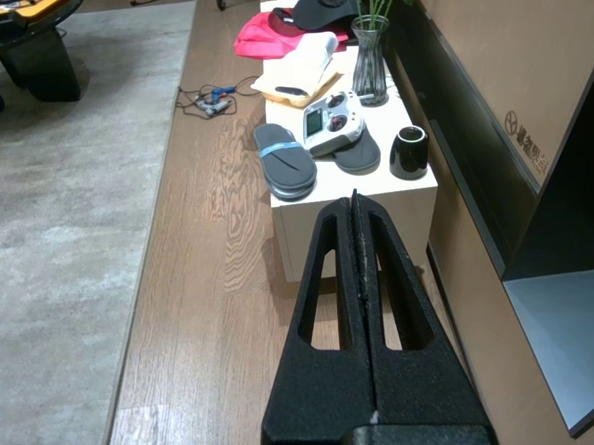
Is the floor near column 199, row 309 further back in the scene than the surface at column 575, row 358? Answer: Yep
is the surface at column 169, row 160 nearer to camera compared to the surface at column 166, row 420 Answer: Nope
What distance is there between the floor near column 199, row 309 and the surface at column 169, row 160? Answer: About 70.8 centimeters
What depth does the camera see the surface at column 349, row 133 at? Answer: About 100.5 centimeters
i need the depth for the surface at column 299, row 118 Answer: About 116.5 centimeters
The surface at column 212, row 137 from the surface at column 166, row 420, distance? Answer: About 111.8 centimeters
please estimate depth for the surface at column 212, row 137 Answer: About 181.4 centimeters
